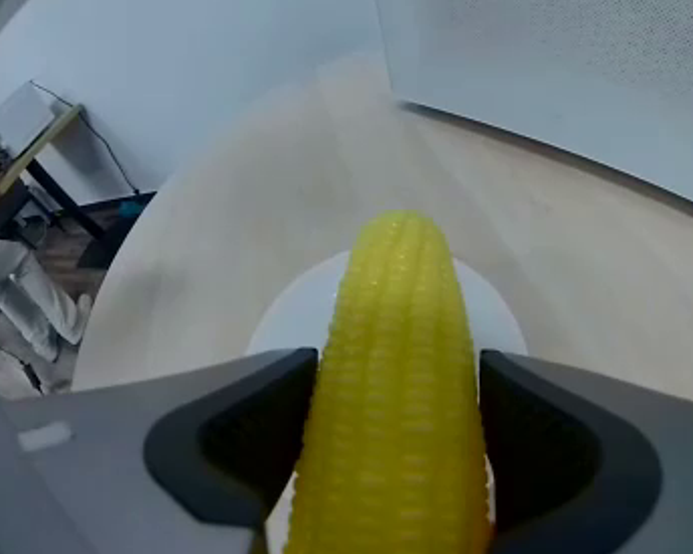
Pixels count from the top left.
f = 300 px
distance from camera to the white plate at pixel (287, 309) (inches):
8.1
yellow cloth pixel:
can't see any yellow cloth
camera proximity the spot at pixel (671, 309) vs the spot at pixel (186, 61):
spot at pixel (671, 309)
